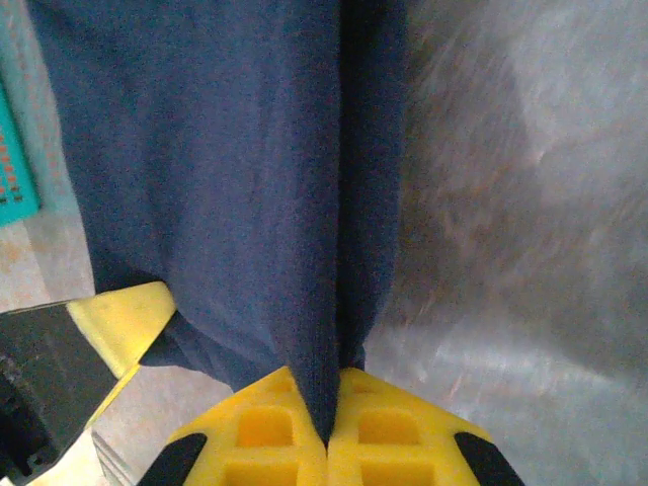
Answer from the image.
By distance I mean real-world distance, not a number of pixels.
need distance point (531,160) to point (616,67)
2.2 cm or so.
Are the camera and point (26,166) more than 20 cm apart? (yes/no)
Yes.
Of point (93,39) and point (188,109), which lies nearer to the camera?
Point (188,109) is the nearer one.
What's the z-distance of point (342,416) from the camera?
It's 6.9 cm away.
